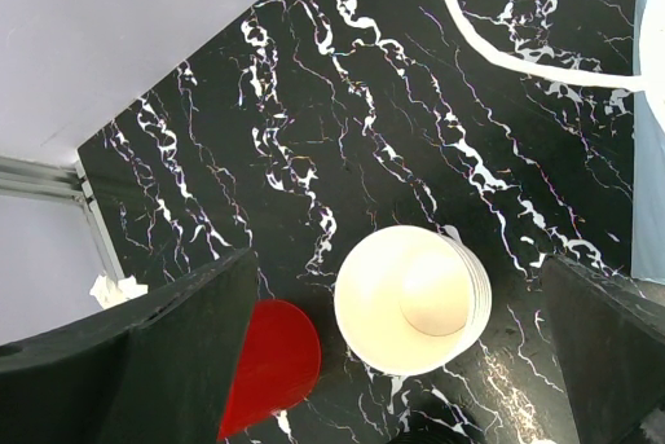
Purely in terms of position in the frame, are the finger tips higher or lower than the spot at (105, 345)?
In the frame, the finger tips appear higher than the spot at (105, 345).
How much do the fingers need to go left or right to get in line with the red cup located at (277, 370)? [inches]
Seen from the wrist camera, the red cup located at (277, 370) is offset from the fingertips by 4.0 in left.
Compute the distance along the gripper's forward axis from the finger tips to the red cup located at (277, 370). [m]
The remaining forward travel before the fingers are even with the red cup located at (277, 370) is 0.077 m.
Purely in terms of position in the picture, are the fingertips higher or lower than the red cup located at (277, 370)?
The fingertips are higher in the picture.
